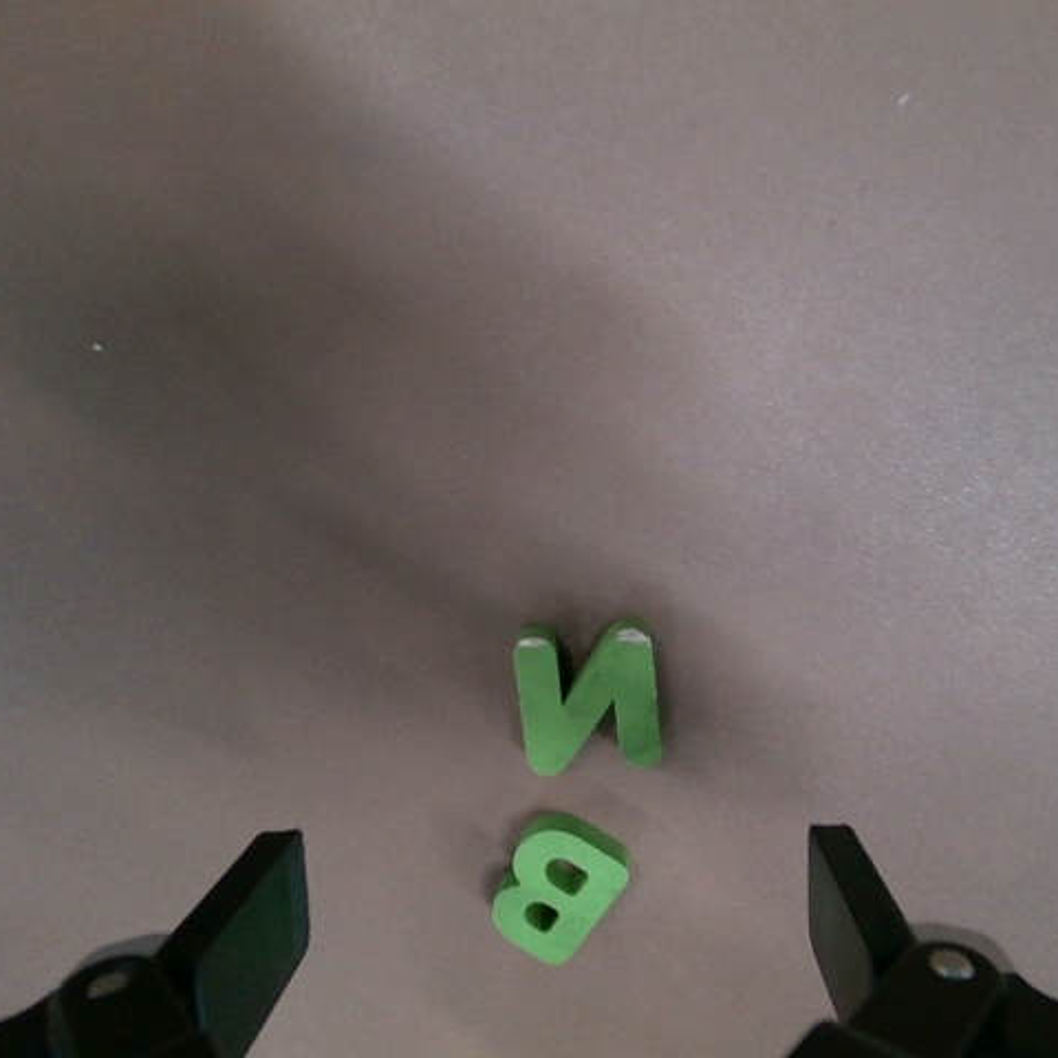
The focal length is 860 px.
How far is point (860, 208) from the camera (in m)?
0.17
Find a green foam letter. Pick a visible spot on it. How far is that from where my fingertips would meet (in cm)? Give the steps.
Where the fingertips would meet: at (557, 843), depth ~ 16.4 cm
Green foam letter: at (567, 880), depth ~ 19.6 cm
Forward = object depth - fingertip depth = 19.6 - 16.4 = 3.2 cm
Right of the fingertips ~ 0.0 cm
Down from the fingertips ~ 2.0 cm
Total distance = sqrt(forward**2 + right**2 + down**2) = sqrt(3.2**2 + 0.0**2 + 2.0**2) = 3.8 cm
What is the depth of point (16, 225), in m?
0.18
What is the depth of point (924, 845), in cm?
19.7
